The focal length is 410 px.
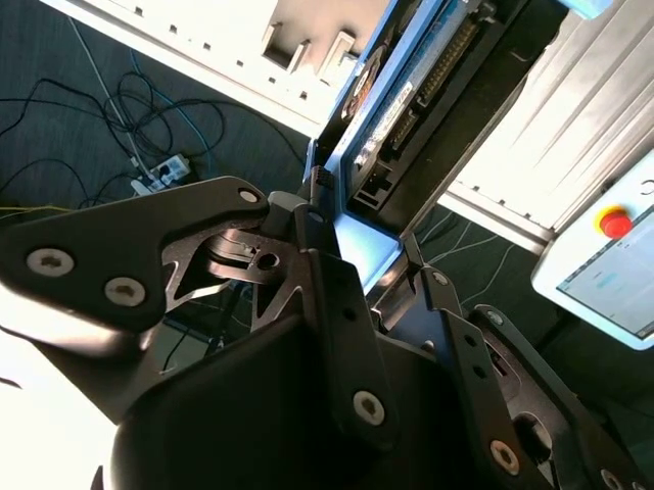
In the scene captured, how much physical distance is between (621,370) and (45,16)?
2.334 meters

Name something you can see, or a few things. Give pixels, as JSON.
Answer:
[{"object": "disk", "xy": [361, 90]}]

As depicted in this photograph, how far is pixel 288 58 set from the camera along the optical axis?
1.416 ft

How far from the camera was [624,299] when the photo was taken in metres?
0.532

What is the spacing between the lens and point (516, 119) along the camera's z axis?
45.9 cm

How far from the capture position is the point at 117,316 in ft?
0.212

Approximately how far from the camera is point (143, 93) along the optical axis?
4.223 feet

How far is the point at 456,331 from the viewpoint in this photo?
0.102 m

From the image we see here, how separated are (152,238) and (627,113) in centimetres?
53.7

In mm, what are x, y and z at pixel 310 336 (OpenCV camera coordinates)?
(-3, 19, 81)

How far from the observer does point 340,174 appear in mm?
151

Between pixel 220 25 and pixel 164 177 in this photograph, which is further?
pixel 164 177

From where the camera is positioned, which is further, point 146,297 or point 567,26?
point 567,26

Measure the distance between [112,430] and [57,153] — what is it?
1662 mm

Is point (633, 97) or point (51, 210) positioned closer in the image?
point (633, 97)

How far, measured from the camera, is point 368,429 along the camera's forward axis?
0.065 meters

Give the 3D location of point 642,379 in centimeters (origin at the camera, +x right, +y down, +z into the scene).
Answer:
(125.7, 54.3, 158.9)

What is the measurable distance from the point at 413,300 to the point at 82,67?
1.491 metres
